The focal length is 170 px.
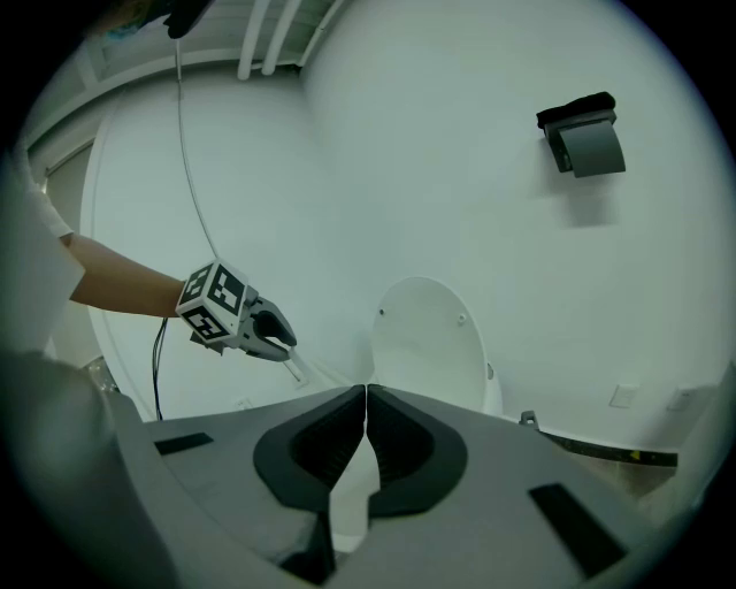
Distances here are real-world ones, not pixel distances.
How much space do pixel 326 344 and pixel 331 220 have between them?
29.67 inches

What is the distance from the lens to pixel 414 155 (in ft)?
1.792

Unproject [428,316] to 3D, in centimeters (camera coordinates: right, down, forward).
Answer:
(13.9, 4.8, 38.3)

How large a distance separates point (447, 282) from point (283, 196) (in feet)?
3.144

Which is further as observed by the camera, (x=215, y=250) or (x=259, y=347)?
(x=215, y=250)

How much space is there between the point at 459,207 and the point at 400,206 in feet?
0.866

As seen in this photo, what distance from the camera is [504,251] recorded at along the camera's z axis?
0.439 m

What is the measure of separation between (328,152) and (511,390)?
161.0 centimetres

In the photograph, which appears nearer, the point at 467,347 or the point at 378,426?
the point at 378,426

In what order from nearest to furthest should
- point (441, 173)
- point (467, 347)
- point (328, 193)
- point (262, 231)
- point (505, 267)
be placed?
point (467, 347) < point (505, 267) < point (441, 173) < point (262, 231) < point (328, 193)

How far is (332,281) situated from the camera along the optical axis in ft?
3.306

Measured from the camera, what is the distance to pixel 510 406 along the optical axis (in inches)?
20.89

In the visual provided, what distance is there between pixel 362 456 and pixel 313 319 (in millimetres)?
688

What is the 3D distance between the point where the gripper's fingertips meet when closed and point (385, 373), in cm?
47.5

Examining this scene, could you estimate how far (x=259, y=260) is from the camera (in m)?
0.777

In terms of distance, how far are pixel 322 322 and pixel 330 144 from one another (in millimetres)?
1125

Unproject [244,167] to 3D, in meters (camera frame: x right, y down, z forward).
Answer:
(-0.681, -0.713, 0.706)

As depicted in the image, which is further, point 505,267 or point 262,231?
point 262,231

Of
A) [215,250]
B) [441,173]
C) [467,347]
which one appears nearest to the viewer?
[467,347]

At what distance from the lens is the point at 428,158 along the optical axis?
1.675 feet

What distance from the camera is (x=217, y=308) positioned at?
0.162 meters

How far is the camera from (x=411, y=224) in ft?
2.242

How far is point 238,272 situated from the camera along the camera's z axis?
8.22 inches

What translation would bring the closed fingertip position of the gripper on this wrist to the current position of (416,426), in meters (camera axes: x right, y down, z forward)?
(0.027, 0.001, -0.046)

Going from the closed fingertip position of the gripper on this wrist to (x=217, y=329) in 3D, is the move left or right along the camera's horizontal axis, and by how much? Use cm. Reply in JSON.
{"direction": "left", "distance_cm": 17.6}

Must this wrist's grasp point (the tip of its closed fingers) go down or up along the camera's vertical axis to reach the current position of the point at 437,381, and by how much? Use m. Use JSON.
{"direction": "down", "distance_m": 0.150}

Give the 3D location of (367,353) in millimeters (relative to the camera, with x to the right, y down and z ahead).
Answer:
(-1, 389, 1136)
